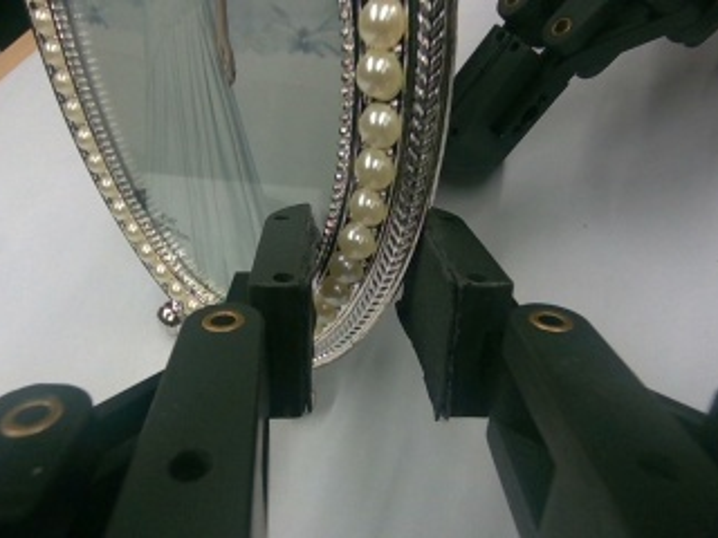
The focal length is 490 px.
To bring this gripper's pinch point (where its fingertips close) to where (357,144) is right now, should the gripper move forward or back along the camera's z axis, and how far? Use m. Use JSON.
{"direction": "back", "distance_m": 0.019}

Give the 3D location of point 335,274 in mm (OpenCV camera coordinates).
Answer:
(-5, 1, 100)

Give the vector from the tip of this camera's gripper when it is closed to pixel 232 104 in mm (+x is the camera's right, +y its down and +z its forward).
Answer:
(-27, -33, 2)

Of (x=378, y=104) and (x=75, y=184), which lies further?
(x=75, y=184)

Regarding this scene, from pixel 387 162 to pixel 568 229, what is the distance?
100 mm

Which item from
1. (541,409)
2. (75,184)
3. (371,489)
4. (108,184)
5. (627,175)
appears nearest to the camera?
(541,409)

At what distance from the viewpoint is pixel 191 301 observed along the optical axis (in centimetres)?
15.4

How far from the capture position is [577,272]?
0.155 meters

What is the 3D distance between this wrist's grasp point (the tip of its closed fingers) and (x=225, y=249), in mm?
50

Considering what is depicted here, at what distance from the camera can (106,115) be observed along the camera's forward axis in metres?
0.134

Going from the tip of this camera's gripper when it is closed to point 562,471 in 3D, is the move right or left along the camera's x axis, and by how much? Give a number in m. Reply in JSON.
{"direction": "right", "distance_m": 0.025}

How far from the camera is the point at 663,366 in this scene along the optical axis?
5.24 inches

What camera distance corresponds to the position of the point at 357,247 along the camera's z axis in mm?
94

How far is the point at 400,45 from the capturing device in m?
0.079

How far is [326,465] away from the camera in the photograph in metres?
0.134

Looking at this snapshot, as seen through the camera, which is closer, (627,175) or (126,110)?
(126,110)

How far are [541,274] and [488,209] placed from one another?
0.033 m

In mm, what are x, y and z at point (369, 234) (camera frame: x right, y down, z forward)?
(2, -7, 94)

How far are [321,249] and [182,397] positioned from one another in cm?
4.8

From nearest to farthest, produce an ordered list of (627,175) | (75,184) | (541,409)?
1. (541,409)
2. (627,175)
3. (75,184)

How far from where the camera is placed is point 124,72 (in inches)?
4.79

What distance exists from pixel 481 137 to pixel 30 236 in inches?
8.15

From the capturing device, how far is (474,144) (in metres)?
0.147

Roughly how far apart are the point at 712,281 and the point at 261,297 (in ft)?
0.438

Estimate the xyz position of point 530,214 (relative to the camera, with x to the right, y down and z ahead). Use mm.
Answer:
(59, -19, 171)

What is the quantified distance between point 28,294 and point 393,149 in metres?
0.187

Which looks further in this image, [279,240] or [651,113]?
[651,113]
